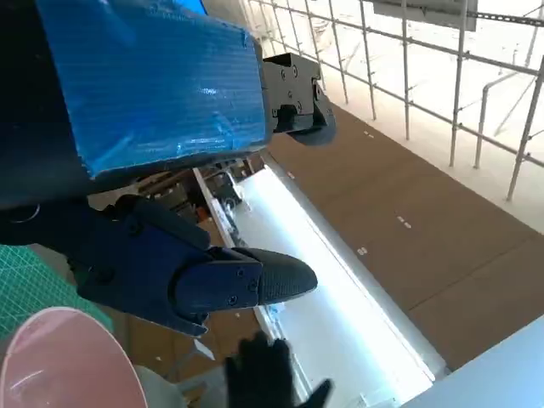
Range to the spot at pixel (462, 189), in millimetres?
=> roughly 2170 mm
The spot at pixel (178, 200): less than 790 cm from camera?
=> yes
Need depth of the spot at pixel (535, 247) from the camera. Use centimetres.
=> roughly 173.6 cm
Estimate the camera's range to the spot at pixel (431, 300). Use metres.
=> roughly 1.721 m
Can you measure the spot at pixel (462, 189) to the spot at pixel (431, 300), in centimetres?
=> roughly 85.8 cm
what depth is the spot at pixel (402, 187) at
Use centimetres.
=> roughly 237.2 cm
